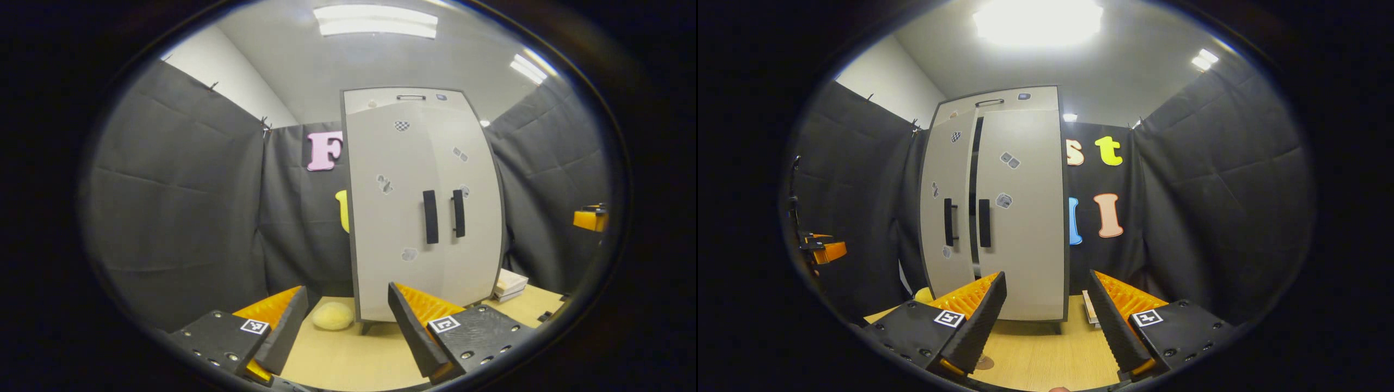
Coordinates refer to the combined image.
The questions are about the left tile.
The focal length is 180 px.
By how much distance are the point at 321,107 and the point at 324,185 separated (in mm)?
2604

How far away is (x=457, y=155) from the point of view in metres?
0.52

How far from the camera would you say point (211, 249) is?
0.67 m

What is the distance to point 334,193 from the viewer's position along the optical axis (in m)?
1.16

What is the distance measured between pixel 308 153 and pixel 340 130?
13.23 inches

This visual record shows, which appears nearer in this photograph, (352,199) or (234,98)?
(352,199)

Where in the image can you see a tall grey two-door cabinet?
(424,206)

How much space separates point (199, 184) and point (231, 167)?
0.29 m

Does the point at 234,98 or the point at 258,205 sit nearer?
the point at 258,205

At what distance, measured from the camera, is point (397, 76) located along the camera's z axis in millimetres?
2036

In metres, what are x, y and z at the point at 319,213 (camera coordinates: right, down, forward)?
(-0.185, 0.111, 1.125)

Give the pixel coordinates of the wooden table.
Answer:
(348,360)

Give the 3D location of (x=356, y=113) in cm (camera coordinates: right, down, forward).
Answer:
(3.9, -38.9, 62.3)

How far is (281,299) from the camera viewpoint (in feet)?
0.37

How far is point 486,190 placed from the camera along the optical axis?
478 millimetres

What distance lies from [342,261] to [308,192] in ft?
1.86

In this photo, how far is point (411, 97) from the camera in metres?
0.59

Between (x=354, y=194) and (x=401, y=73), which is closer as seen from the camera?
(x=354, y=194)

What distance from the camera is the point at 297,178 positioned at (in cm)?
119.8
